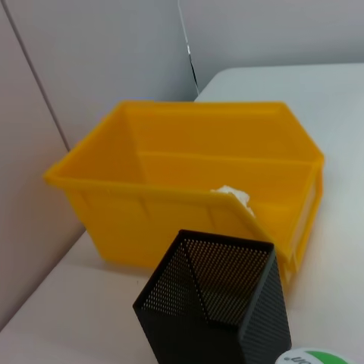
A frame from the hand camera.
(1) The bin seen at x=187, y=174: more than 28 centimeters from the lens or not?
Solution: yes
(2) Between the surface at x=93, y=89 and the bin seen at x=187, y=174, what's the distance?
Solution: 16.2 centimeters
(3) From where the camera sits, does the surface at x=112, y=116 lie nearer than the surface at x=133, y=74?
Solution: yes
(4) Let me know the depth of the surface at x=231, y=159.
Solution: 47.9 centimeters
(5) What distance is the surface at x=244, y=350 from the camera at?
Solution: 26.3 centimeters
